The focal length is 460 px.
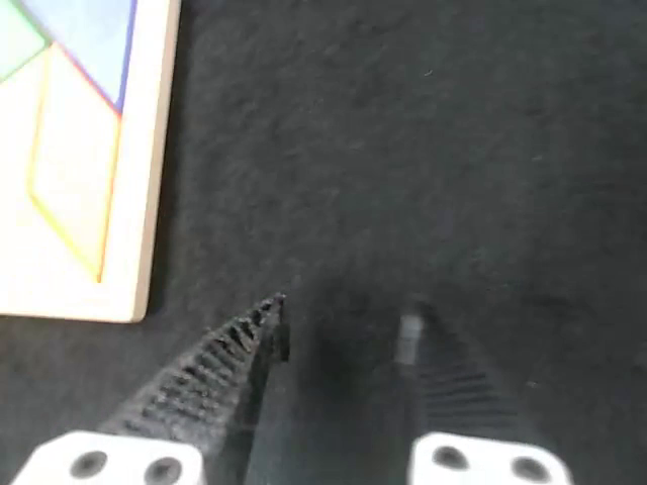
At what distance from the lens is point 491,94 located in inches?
5.57

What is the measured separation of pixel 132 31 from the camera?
0.142 metres

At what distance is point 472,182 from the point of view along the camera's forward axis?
0.454 feet

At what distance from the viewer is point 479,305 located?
0.444 feet

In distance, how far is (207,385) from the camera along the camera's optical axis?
91mm

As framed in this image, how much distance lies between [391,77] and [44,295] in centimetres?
12.5

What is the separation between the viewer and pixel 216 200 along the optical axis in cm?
14.1

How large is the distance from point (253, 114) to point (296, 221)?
3.7cm

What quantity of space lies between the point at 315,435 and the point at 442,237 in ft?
0.227

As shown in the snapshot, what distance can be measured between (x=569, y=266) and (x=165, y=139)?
0.417ft

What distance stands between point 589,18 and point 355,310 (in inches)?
4.54

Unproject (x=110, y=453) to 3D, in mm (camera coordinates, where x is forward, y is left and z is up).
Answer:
(72, 32, -34)

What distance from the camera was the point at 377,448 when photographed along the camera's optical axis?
0.435 ft

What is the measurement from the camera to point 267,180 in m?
0.141

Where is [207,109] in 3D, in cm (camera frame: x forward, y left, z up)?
(14.5, 3.5, 4.0)

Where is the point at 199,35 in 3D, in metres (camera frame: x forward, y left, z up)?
(0.147, 0.038, 0.064)

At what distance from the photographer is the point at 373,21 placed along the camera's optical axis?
0.474ft

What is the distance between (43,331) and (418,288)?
0.377 ft
